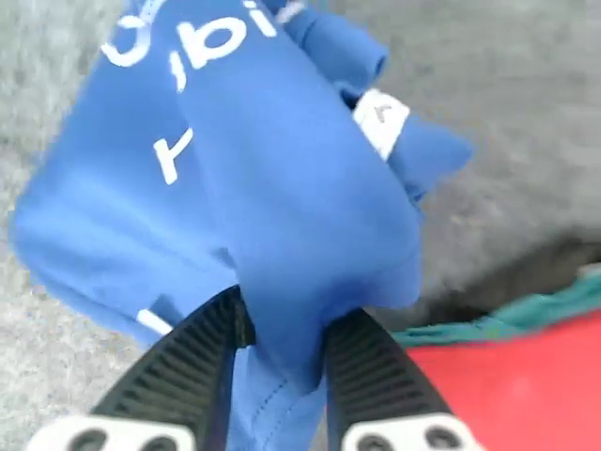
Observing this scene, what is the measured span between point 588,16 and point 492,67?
1.77 inches

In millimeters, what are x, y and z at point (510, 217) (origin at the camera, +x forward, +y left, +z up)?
(217, -108, 2)

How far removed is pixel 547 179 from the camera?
211 millimetres

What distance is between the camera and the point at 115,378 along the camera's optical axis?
9.75 inches

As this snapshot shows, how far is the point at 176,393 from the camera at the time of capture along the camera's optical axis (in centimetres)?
8.3

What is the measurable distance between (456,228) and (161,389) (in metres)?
0.176

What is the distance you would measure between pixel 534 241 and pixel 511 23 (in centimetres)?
10.7

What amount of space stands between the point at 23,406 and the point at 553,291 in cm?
30.1

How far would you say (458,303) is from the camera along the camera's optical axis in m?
0.232

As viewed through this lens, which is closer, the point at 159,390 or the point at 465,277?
the point at 159,390

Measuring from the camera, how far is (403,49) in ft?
0.620

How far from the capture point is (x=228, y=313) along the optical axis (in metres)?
0.114

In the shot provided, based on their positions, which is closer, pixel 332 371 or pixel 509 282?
pixel 332 371

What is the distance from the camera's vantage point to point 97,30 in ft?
0.605

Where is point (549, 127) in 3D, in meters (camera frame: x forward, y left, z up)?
(0.202, -0.119, 0.044)

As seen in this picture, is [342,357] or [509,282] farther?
[509,282]

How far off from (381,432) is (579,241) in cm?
19.9

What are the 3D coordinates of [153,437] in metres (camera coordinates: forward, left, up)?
(0.070, 0.023, -0.036)

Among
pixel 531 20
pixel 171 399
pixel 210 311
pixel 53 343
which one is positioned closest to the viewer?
pixel 171 399

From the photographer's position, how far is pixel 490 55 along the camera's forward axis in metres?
0.190

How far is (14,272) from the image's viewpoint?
0.225m

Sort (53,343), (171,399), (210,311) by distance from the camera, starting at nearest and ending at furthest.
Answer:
(171,399) → (210,311) → (53,343)

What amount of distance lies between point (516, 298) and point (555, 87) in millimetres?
101
